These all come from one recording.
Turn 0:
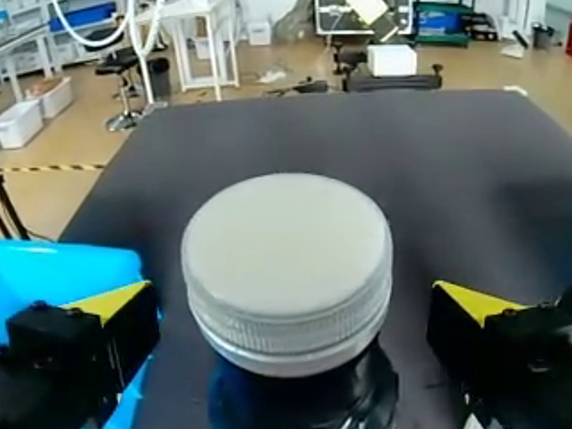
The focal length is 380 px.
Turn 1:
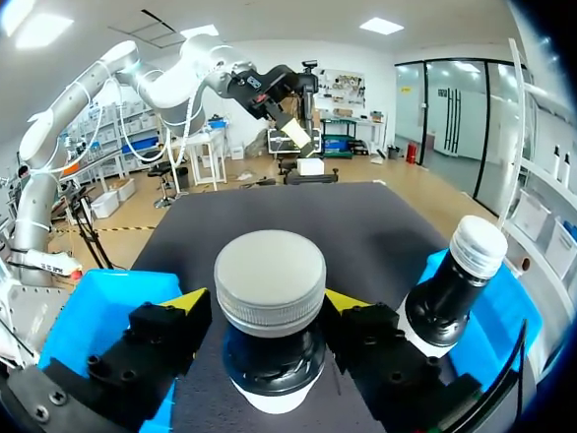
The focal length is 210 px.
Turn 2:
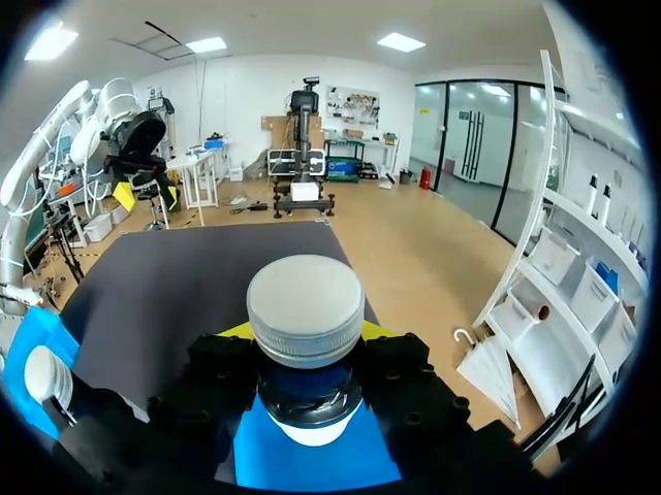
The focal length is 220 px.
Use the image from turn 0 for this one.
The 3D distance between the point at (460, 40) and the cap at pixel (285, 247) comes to 4.01 m.
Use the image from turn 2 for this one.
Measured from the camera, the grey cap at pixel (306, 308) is 0.07 m away.
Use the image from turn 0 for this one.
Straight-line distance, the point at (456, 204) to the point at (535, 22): 4.85 m.
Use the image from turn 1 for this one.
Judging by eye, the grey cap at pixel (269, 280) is 0.07 m from the camera.
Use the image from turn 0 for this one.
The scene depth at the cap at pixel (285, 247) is 0.07 m.
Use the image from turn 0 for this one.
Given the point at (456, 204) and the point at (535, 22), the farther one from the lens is the point at (535, 22).
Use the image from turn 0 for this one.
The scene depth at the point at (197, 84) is 2.72 m.
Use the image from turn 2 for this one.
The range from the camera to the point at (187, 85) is 2.73 m.
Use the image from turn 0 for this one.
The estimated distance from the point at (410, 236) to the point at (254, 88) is 2.52 m.
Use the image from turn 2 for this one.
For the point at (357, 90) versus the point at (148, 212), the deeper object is the point at (357, 90).
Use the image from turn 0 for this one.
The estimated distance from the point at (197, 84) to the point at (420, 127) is 2.53 m.
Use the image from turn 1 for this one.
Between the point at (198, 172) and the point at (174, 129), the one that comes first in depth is the point at (174, 129).
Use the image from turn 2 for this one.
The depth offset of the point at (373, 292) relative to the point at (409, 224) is -0.92 m.
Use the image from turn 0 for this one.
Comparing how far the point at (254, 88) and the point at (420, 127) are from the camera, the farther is the point at (254, 88).
